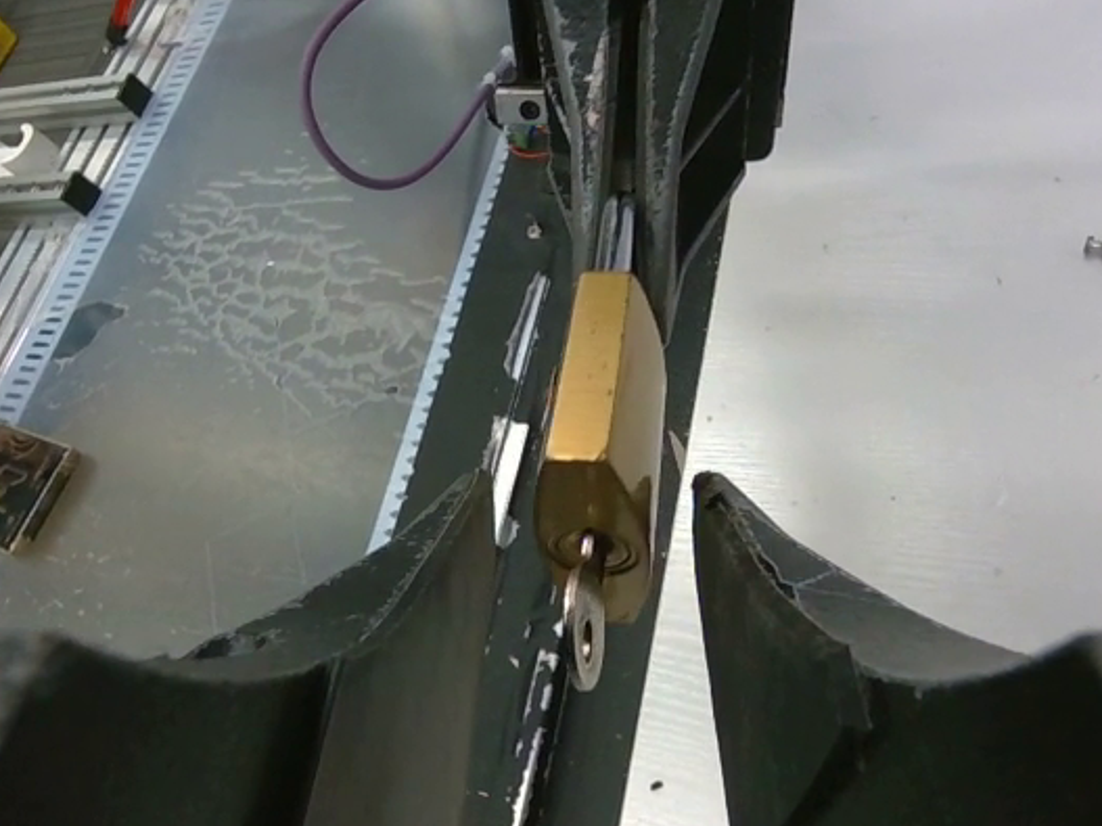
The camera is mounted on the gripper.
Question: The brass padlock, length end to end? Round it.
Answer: ~5cm

